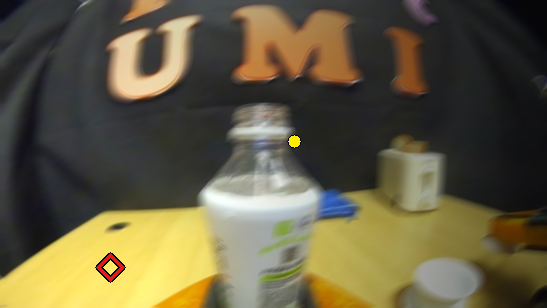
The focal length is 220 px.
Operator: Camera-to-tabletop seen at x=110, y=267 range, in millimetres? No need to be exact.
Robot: 238 millimetres.
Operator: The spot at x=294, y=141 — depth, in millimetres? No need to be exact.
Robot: 614 millimetres.
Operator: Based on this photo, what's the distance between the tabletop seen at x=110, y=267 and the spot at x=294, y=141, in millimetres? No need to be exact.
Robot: 558 millimetres.
